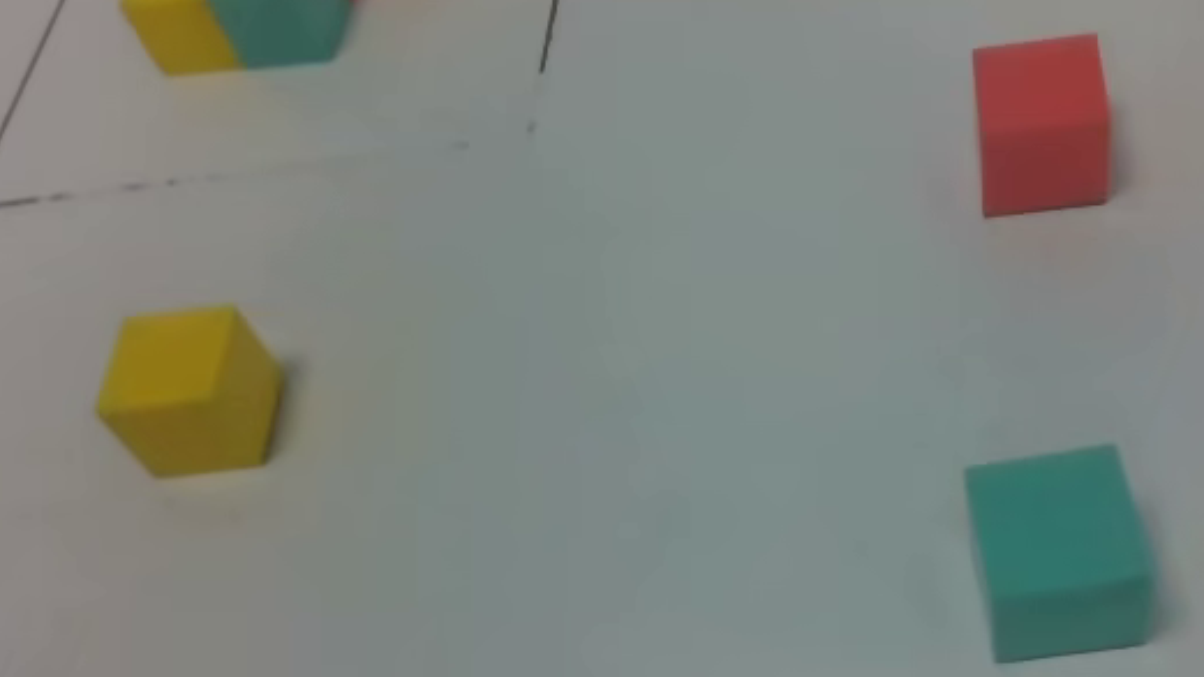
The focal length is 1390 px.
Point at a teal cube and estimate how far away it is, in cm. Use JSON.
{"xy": [1061, 551], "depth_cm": 36.0}
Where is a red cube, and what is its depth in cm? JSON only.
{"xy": [1043, 123], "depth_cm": 44.6}
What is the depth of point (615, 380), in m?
0.472
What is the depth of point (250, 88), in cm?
61.6
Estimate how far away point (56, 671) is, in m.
0.445
